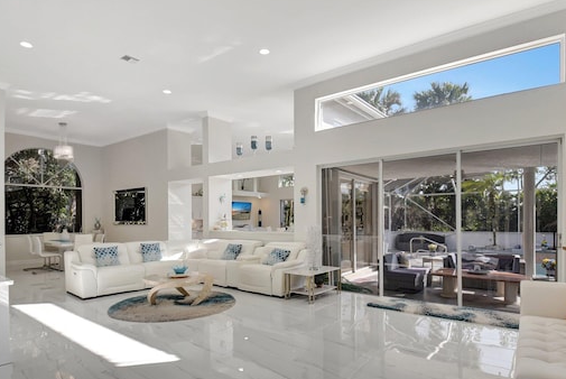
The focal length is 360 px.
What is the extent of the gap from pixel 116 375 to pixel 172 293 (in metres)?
3.11

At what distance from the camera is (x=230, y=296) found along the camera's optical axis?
5848 millimetres

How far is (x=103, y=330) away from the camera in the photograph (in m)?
4.18

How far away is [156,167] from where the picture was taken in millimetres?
9806

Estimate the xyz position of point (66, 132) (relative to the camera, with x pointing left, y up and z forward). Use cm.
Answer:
(605, 157, 1012)

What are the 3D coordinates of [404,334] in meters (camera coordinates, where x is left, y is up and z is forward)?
(-1.36, -1.64, 3.91)

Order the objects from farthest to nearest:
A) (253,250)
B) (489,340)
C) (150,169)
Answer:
1. (150,169)
2. (253,250)
3. (489,340)

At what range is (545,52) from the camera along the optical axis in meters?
4.52

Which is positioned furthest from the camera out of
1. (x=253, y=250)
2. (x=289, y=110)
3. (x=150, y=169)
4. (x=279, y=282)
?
(x=150, y=169)

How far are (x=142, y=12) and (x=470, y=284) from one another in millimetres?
5599

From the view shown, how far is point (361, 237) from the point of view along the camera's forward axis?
6.19 m

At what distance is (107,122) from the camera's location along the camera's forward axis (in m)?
9.18

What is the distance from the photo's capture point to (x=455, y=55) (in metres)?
5.12

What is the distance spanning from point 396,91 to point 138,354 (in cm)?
508

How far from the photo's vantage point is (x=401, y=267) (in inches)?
222

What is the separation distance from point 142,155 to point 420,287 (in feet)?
26.8

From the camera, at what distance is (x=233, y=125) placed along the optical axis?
378 inches

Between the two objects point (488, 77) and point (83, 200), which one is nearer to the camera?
point (488, 77)

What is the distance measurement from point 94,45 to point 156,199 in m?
5.17

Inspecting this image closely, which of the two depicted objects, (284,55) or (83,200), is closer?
(284,55)

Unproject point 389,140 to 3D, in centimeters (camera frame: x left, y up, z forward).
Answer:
(-171, 77, 572)

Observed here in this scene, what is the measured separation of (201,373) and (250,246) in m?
4.20

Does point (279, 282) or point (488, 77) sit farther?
point (279, 282)
